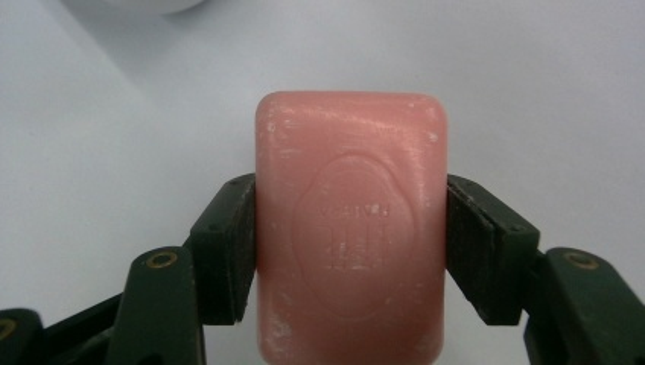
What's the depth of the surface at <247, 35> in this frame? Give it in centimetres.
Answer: 16.4 centimetres
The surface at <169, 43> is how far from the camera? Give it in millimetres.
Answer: 164 millimetres
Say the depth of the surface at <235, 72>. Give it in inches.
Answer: 6.4 inches
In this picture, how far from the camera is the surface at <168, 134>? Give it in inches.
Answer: 6.3 inches
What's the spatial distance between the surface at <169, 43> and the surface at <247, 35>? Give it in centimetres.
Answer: 3.9 centimetres
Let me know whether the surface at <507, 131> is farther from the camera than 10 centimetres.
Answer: Yep
